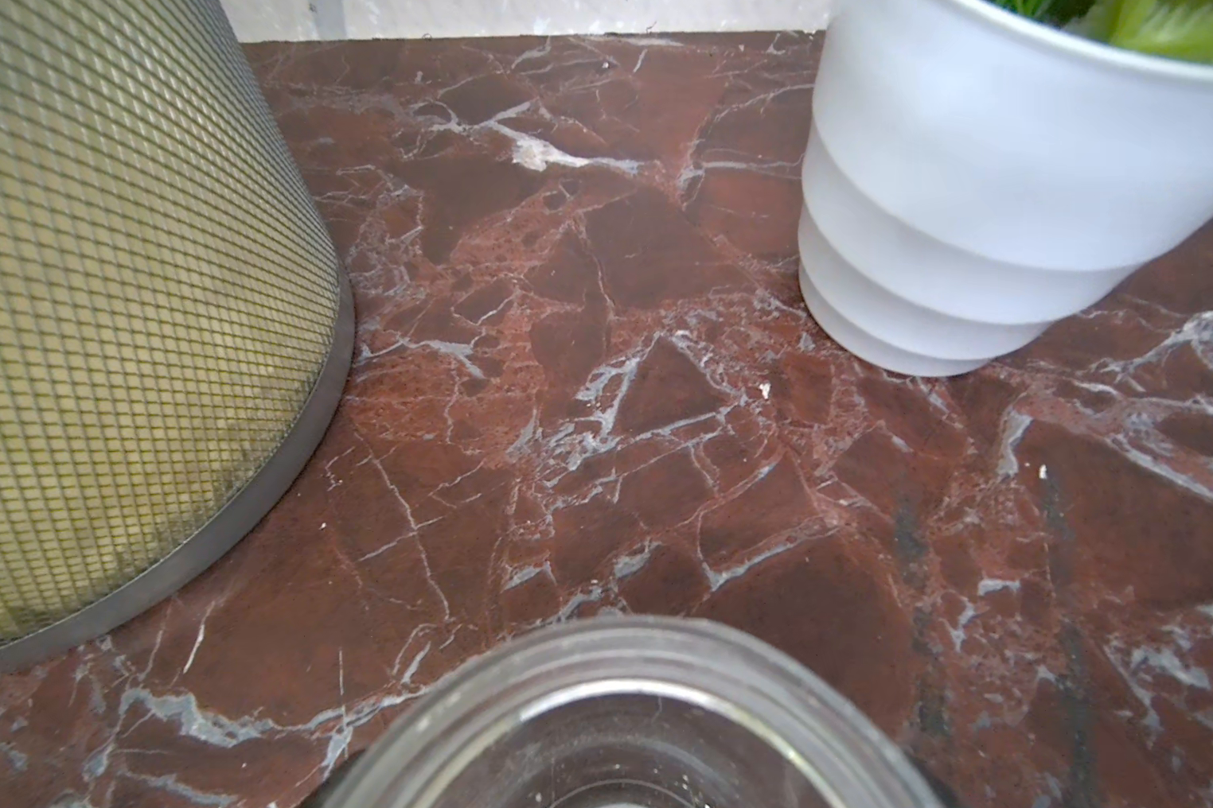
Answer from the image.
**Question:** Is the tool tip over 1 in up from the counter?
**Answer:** Yes.

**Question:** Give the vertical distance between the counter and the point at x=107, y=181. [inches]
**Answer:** 3.9

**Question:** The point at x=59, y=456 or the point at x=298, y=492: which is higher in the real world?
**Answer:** point at x=59, y=456

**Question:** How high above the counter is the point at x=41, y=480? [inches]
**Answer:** 2.4

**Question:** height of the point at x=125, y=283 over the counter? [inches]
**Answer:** 3.2

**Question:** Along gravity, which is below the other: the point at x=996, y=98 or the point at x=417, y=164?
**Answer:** point at x=417, y=164

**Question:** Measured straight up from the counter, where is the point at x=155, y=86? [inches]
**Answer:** 4.0

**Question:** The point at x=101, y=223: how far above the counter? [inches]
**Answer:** 3.7

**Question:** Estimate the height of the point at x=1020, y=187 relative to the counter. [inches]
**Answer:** 3.5

